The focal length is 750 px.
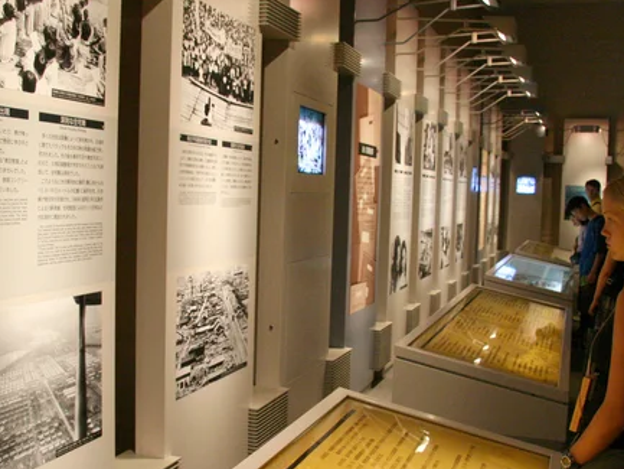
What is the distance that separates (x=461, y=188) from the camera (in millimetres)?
11730

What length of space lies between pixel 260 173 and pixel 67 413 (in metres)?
2.24

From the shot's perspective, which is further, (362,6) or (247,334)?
(362,6)

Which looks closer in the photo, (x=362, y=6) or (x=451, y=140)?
(x=362, y=6)

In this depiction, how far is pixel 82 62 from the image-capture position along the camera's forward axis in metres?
2.75

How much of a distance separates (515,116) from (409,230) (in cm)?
829

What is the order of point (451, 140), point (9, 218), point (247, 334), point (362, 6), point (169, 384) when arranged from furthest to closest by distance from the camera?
point (451, 140) > point (362, 6) > point (247, 334) > point (169, 384) > point (9, 218)

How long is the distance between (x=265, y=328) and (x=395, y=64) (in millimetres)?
3639

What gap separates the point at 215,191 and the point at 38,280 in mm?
1344

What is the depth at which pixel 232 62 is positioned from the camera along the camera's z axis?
387 cm

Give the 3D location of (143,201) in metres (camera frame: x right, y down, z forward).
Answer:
(-0.77, -0.15, 3.41)

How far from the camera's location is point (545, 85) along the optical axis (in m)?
19.3

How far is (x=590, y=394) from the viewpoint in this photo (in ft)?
7.04

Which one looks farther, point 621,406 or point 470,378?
point 470,378

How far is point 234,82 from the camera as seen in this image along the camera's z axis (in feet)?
12.8

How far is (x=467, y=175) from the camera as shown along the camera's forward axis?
12.4 m

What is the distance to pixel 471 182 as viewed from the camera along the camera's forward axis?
13.0 meters

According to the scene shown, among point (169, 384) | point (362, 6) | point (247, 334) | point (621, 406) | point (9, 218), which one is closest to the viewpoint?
point (621, 406)

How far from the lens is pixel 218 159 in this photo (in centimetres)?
378

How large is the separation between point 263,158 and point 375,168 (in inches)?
88.8

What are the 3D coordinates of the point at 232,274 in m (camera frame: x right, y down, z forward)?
(-0.43, 0.22, 4.02)

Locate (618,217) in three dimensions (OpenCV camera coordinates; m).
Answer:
(0.88, -0.05, 2.12)

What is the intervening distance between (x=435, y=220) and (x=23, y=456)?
24.7 ft
